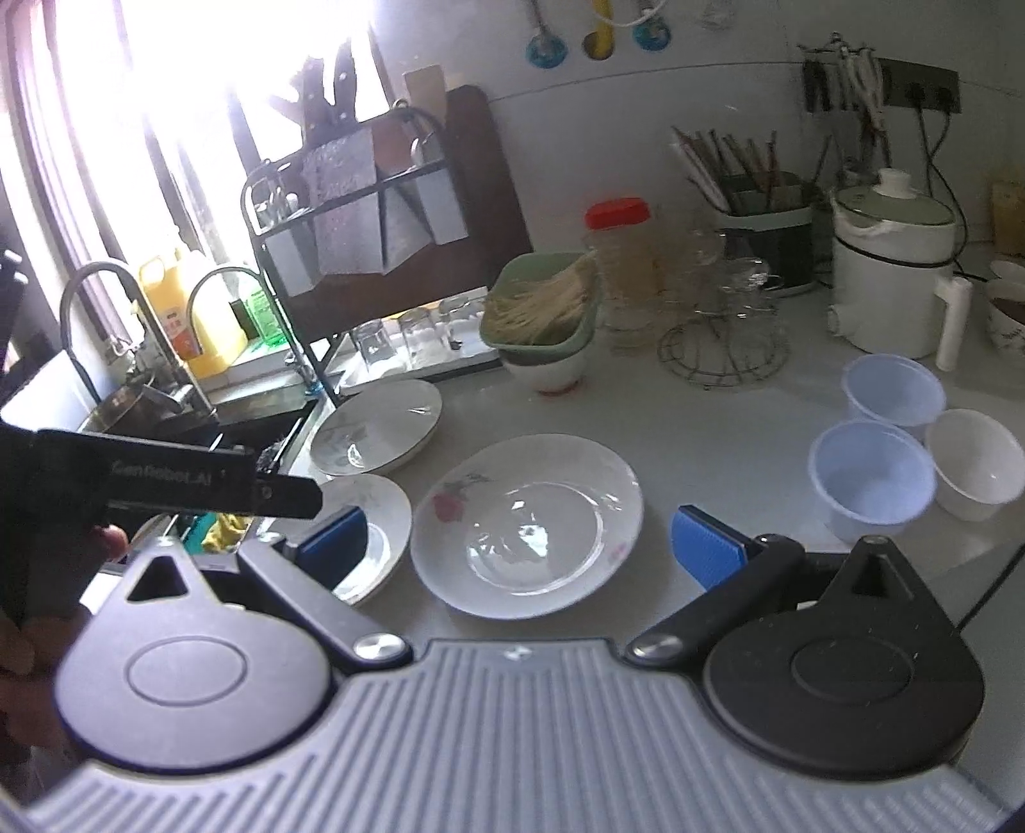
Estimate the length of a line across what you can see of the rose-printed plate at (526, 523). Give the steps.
Physical span ≈ 20.0 cm
Edges: (413, 559), (642, 495)
Apparent span = √((642 - 413)² + (559 - 495)²) = 238 px
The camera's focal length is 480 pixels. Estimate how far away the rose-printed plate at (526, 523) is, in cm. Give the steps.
Depth = focal length · physical span / apparent span = 480 · 20.0 / 238 = 40.3 cm
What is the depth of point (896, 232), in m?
0.370
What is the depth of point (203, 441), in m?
0.784
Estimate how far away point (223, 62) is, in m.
0.585
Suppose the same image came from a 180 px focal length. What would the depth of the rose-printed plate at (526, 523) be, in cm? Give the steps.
Depth = focal length · physical span / apparent span = 180 · 20.0 / 238 = 15.1 cm
